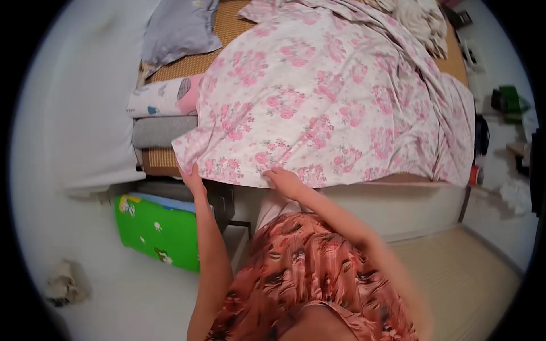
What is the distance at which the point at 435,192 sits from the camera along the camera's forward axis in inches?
45.10

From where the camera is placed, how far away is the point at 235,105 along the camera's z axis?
542 mm

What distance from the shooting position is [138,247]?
60.2cm

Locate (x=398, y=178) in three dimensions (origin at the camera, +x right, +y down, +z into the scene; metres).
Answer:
(0.585, 0.028, 0.701)

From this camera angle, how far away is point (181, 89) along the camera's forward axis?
21.25 inches

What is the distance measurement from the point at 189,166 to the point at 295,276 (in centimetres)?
44.6

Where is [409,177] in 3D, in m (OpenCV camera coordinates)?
(0.649, 0.023, 0.681)

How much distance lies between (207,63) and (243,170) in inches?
21.01

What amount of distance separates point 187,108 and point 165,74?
1.081ft

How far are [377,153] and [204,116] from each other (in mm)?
695

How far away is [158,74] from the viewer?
0.633 metres

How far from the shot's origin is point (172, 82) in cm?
54.6

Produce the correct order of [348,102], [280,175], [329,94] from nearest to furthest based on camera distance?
1. [280,175]
2. [329,94]
3. [348,102]

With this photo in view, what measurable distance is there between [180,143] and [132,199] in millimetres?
472

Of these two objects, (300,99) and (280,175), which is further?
(300,99)

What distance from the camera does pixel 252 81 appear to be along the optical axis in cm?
53.5

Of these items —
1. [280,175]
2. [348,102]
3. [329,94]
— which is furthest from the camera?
[348,102]

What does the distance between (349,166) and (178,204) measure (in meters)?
0.735

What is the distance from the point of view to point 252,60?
0.511 m

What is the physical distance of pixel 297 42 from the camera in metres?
0.497

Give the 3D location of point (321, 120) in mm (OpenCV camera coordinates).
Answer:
(162, -194, 618)

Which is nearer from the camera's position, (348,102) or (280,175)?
(280,175)
